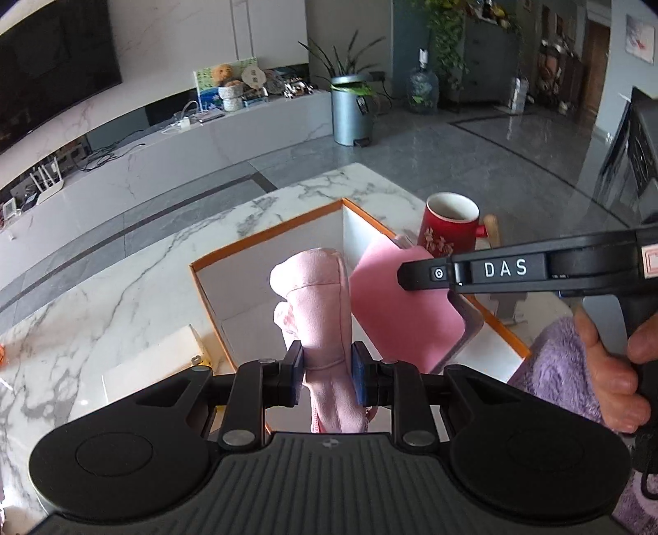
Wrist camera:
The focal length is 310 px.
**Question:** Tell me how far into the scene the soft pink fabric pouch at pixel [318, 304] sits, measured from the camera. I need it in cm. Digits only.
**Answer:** 12.3

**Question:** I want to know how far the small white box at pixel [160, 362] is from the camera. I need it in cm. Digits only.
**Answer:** 31.0

